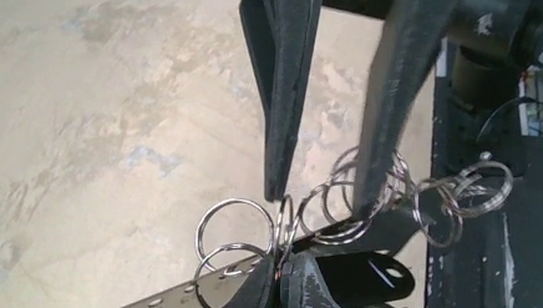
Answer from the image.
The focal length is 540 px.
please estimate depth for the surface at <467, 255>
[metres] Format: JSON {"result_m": 0.421}
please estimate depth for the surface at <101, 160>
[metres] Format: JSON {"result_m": 0.539}
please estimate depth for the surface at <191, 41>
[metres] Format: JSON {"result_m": 0.644}
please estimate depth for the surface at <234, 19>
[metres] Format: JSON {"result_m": 0.661}
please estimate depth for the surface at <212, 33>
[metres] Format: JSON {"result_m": 0.649}
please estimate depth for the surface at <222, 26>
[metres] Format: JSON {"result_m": 0.654}
